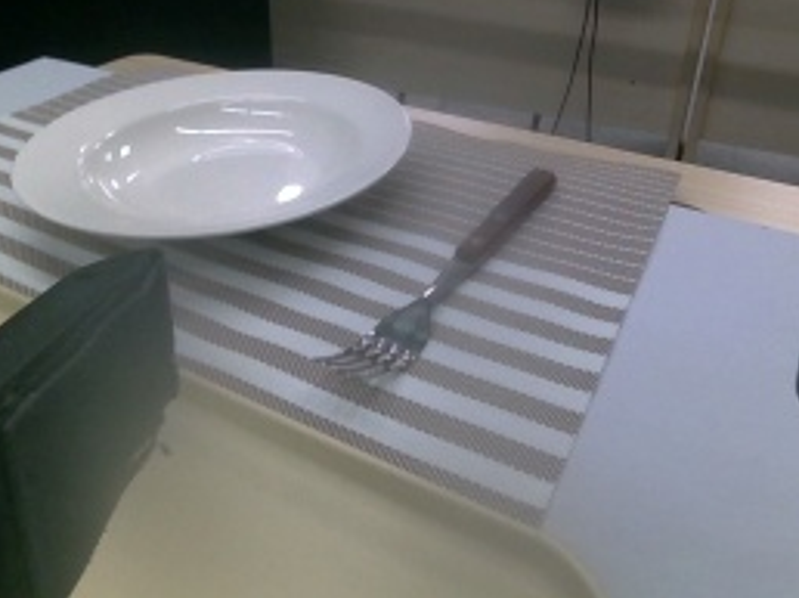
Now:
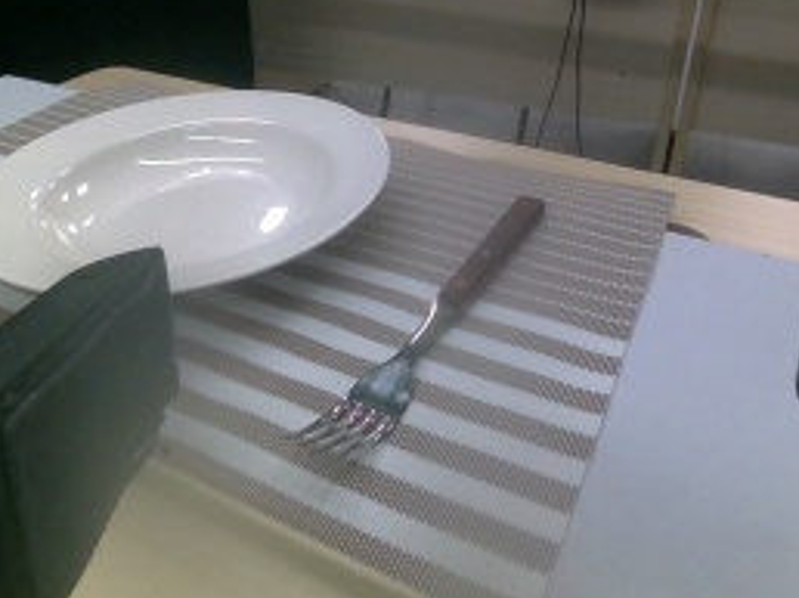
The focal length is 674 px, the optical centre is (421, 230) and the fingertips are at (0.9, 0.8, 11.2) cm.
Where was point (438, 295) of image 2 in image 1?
[454, 252]
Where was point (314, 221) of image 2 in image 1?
[338, 183]
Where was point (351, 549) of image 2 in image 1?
[375, 454]
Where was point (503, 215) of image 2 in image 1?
[515, 186]
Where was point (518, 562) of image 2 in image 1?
[526, 472]
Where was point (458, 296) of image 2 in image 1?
[472, 254]
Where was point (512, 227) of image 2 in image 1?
[524, 196]
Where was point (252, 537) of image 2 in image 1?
[285, 442]
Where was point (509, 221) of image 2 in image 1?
[521, 191]
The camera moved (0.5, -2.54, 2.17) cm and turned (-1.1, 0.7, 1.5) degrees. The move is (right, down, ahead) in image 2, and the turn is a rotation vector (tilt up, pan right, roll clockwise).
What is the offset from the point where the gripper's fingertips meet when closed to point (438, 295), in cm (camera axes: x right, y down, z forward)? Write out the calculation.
Match in image 1: (454, 252)
Lens distortion: small
With the camera's turn undone = (454, 252) rotated by (1.1, -0.7, -1.5) degrees = (446, 238)
Shift in y = 238 - 295 = -57 px
Pixels from centre = 238 - 230 = 8 px
Depth = (focal length * move down - pixels from centre * move ahead) / shift = (674 * (-2.54) - 8 * 2.17) / (-57) = (-1711.96 - 17.36) / (-57) = -1729.32 / (-57) = 30.3 cm
Right of the camera = (x - centre x) * depth / focal length = (438 - 421) * 30.3 / 674 = 0.8 cm
Down from the camera = (y - centre y) * depth / focal length = (295 - 230) * 30.3 / 674 = 2.9 cm
Offset = (right, down, depth) - fingertips = (0.8, 2.9, 30.3) - (0.9, 0.8, 11.2) = (-0.1, 2.1, 19.1) cm
Between the fingers? no
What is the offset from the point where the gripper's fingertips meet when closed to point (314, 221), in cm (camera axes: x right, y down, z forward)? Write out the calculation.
Match in image 1: (338, 183)
Lens distortion: small
With the camera's turn undone = (338, 183) rotated by (1.1, -0.7, -1.5) degrees = (328, 172)
Shift in y = 172 - 221 = -49 px
Pixels from centre = 172 - 230 = -58 px
Depth = (focal length * move down - pixels from centre * move ahead) / shift = (674 * (-2.54) - (-58) * 2.17) / (-49) = (-1711.96 - (-125.86)) / (-49) = -1586.1 / (-49) = 32.4 cm
Right of the camera = (x - centre x) * depth / focal length = (314 - 421) * 32.4 / 674 = -5.1 cm
Down from the camera = (y - centre y) * depth / focal length = (221 - 230) * 32.4 / 674 = -0.4 cm
Offset = (right, down, depth) - fingertips = (-5.1, -0.4, 32.4) - (0.9, 0.8, 11.2) = (-6.0, -1.2, 21.2) cm
Between the fingers? no
